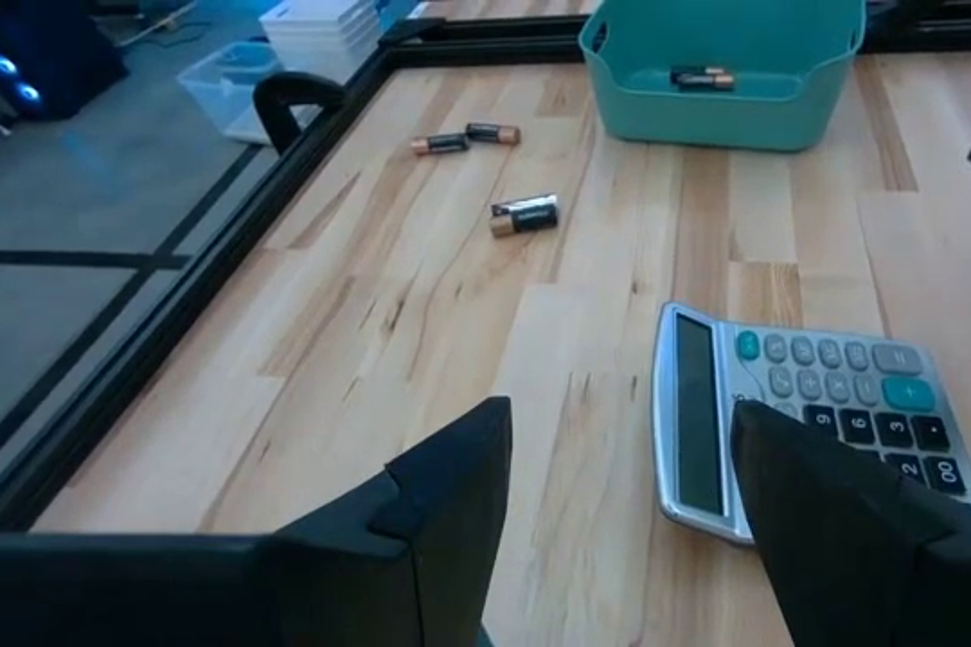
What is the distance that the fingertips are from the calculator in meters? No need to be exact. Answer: 0.22
